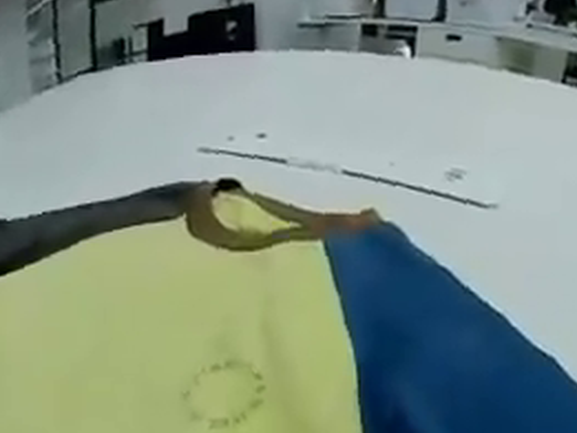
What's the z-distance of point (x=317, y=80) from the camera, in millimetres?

It's about 718 mm away.

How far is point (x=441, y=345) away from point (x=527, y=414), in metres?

They're about 0.046 m apart.

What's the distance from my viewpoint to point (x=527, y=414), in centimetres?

About 13.7 cm.

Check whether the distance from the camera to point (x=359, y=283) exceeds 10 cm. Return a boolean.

true

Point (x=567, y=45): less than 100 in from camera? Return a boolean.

true

